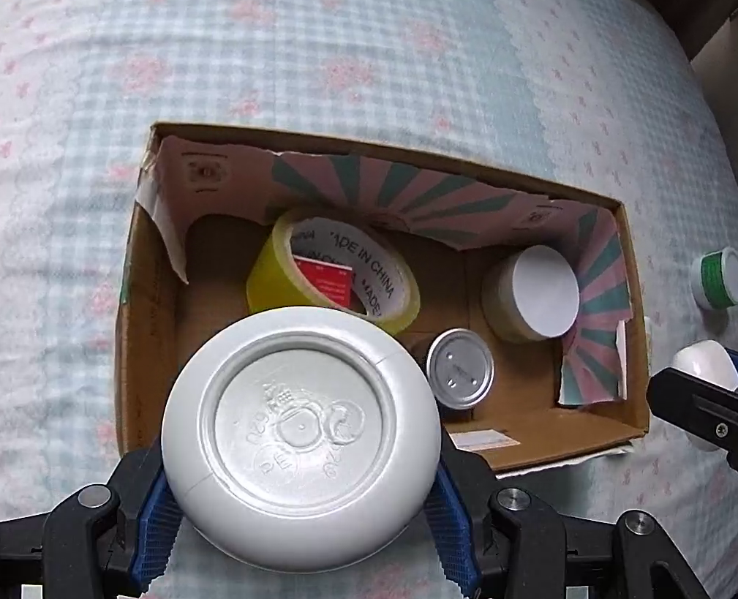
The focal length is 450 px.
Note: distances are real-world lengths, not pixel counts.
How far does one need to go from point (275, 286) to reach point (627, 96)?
533 millimetres

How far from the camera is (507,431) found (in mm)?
273

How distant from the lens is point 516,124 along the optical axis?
39.6 cm

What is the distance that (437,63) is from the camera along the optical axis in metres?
0.383

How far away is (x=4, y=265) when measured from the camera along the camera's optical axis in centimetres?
23.7

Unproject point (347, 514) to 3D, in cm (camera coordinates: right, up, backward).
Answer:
(-0.3, -3.6, -6.9)

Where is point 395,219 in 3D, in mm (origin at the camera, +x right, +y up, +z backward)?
(19, 55, -307)

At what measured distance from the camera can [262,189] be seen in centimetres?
25.6

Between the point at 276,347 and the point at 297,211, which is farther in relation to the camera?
the point at 297,211

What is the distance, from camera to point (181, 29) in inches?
12.40

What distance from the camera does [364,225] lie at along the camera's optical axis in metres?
0.290

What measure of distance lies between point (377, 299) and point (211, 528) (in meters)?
0.223

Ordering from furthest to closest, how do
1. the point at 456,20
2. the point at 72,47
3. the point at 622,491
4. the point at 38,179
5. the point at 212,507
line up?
1. the point at 456,20
2. the point at 622,491
3. the point at 72,47
4. the point at 38,179
5. the point at 212,507

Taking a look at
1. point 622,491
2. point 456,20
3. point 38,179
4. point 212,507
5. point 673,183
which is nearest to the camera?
point 212,507

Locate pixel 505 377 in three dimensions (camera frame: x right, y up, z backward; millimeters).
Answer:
(108, -60, -338)

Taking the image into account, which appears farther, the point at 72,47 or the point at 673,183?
the point at 673,183

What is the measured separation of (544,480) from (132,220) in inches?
13.68

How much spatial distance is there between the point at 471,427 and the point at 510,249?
6.12 inches

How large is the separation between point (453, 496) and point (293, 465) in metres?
0.031

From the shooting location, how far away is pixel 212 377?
77 mm

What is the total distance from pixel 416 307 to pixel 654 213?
372 millimetres

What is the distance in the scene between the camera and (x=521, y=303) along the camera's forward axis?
0.306 m

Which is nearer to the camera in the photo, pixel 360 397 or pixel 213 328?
pixel 360 397
